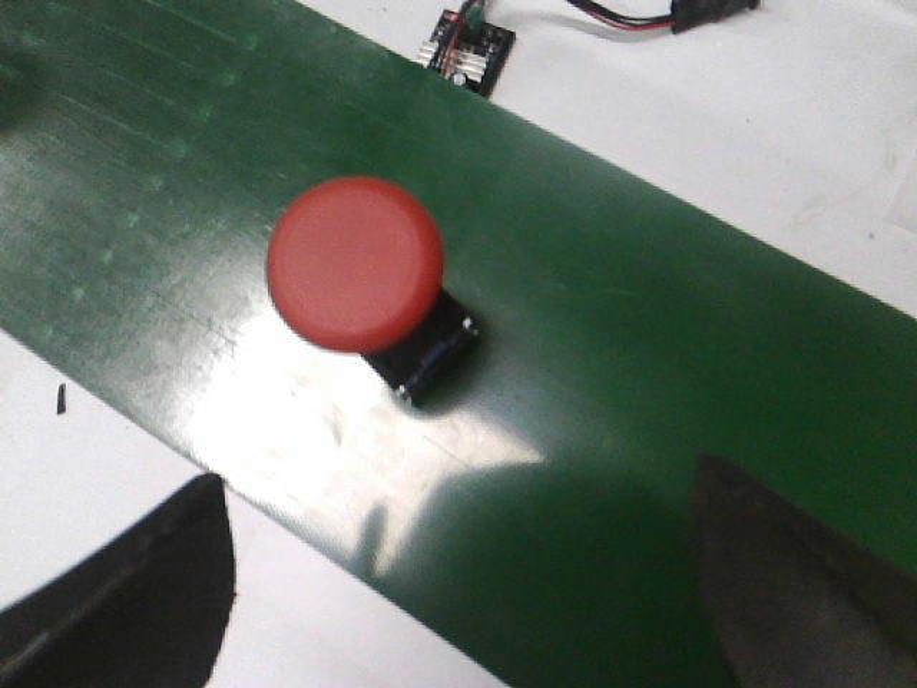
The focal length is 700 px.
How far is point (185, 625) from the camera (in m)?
0.095
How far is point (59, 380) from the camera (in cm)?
30.2
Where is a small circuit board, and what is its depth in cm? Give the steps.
Position in the image: (466, 50)
Edges: (431, 33), (501, 66)
Apparent span = √((501 − 431)² + (66 − 33)²) = 77 px
Real span ≈ 3.4 cm
Distance from the camera = focal length × real span / apparent span = 700 × 3.4 / 77 = 30.9 cm
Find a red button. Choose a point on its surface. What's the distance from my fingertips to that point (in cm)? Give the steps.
Where the fingertips would meet: at (472, 521), depth ≈ 11.7 cm
Red button: at (354, 251), depth ≈ 14.1 cm
Ahead = object depth − fingertip depth = 14.1 − 11.7 = 2.4 cm
Right of the fingertips ≈ -2.3 cm
Down from the fingertips ≈ -4.7 cm
Straight-line distance = √(ahead² + right² + down²) = √(2.4² + (-2.3)² + (-4.7)²) = 5.8 cm
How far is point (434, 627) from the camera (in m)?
0.200
